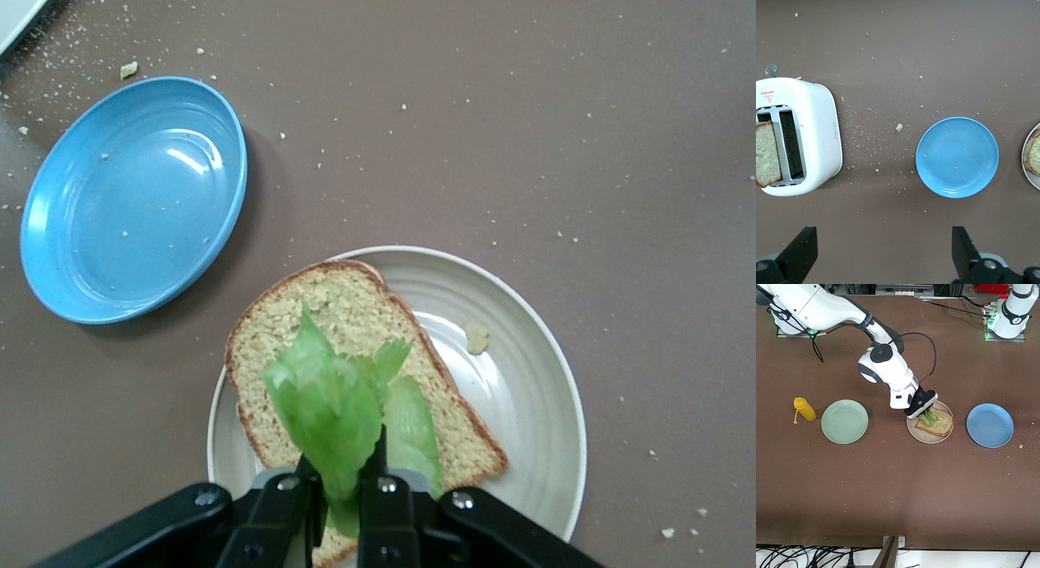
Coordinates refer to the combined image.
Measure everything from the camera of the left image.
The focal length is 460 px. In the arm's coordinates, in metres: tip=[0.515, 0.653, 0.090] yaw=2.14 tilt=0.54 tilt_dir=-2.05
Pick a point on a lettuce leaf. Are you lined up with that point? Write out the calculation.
Lettuce leaf: at (337, 408)
Going straight down, the gripper lands at: (410, 451)
Offset right in the picture ≈ 0.016 m (measured parallel to the ground, though from here the point appears left of the landing spot)
Offset up in the picture ≈ 0.011 m
Picture right, in the arm's axes = (cos(yaw), sin(yaw)) = (cos(2.14), sin(2.14)) = (-0.539, 0.842)
Picture up, in the arm's axes = (-sin(yaw), cos(yaw)) = (-0.842, -0.539)
Move = offset right × picture right + offset up × picture up = 0.016 × (-0.539, 0.842) + 0.011 × (-0.842, -0.539) = (-0.018, 0.008) m
Goal = tip + move = (0.515, 0.653) + (-0.018, 0.008) = (0.497, 0.661) m
Distance to move = √((-0.018)² + 0.008²) = 0.01970 m
Lined up (within 0.02 m)? 0.01970 < 0.02, so yes
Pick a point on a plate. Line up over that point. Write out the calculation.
Plate: at (526, 368)
Going straight down, the gripper lands at: (410, 451)
Offset right in the picture ≈ 0.066 m
Offset up in the picture ≈ 0.040 m
Picture right, in the arm's axes = (cos(yaw), sin(yaw)) = (cos(2.14), sin(2.14)) = (-0.539, 0.842)
Picture up, in the arm's axes = (-sin(yaw), cos(yaw)) = (-0.842, -0.539)
Move = offset right × picture right + offset up × picture up = 0.066 × (-0.539, 0.842) + 0.040 × (-0.842, -0.539) = (-0.069, 0.034) m
Goal = tip + move = (0.515, 0.653) + (-0.069, 0.034) = (0.446, 0.687) m
Distance to move = √((-0.069)² + 0.034²) = 0.077 m
Lined up already (within 0.02 m)? 0.077 ≥ 0.02, so no
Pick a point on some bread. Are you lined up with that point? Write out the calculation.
Bread: at (344, 310)
Going straight down, the gripper lands at: (410, 451)
Offset right in the picture ≈ -0.026 m
Offset up in the picture ≈ 0.073 m
Picture right, in the arm's axes = (cos(yaw), sin(yaw)) = (cos(2.14), sin(2.14)) = (-0.539, 0.842)
Picture up, in the arm's axes = (-sin(yaw), cos(yaw)) = (-0.842, -0.539)
Move = offset right × picture right + offset up × picture up = -0.026 × (-0.539, 0.842) + 0.073 × (-0.842, -0.539) = (-0.047, -0.061) m
Goal = tip + move = (0.515, 0.653) + (-0.047, -0.061) = (0.468, 0.592) m
Distance to move = √((-0.047)² + (-0.061)²) = 0.077 m
Lined up (within 0.02 m)? 0.077 ≥ 0.02, so no
